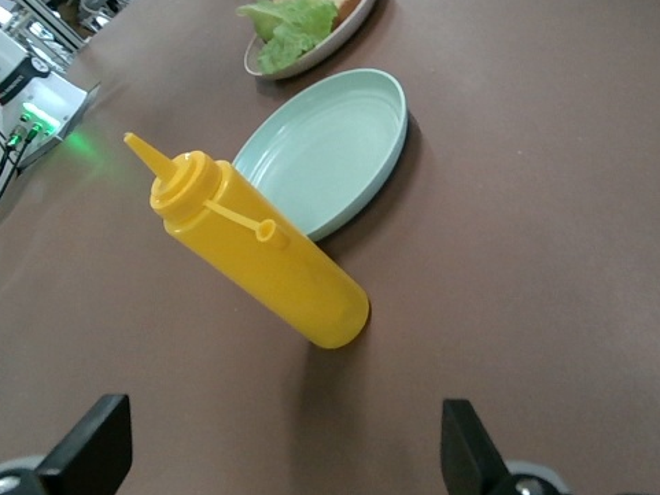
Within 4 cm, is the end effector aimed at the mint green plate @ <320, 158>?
no
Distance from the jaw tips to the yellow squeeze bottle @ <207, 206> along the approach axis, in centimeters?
10.0 cm
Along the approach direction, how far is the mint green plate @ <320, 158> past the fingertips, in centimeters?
32.0 cm
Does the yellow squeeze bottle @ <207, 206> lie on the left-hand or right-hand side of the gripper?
left
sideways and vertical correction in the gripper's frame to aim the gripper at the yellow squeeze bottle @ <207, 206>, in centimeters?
left 4.5 cm, up 5.3 cm
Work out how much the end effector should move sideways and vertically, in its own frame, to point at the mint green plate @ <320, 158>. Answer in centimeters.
right 0.9 cm, up 7.5 cm
